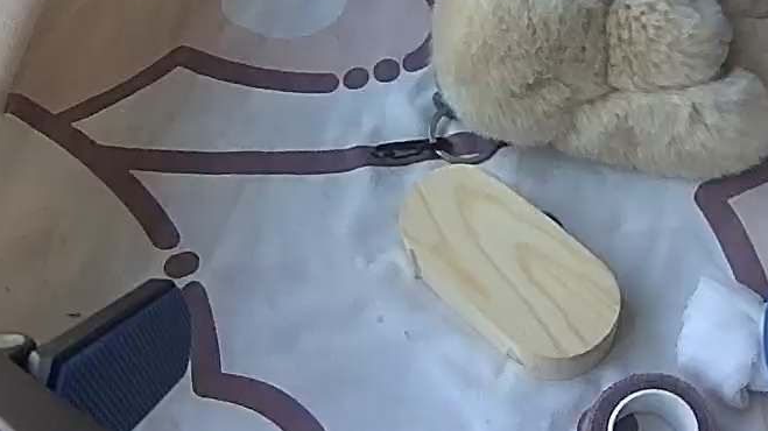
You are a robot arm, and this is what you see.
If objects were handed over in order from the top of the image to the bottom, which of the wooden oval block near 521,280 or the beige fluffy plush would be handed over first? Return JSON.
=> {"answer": "the beige fluffy plush"}
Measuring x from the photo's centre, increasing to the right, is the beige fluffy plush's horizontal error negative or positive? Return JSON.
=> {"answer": "positive"}
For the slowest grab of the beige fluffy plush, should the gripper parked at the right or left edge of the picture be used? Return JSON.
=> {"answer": "left"}
